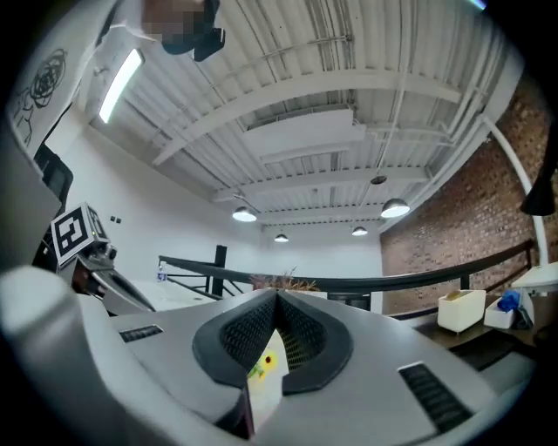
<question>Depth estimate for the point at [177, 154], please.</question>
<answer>~2.11 meters</answer>
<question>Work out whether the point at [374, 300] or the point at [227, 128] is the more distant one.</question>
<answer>The point at [374, 300]</answer>
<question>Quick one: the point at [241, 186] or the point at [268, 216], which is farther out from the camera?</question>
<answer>The point at [268, 216]</answer>
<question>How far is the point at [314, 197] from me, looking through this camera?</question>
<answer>~3.55 meters</answer>
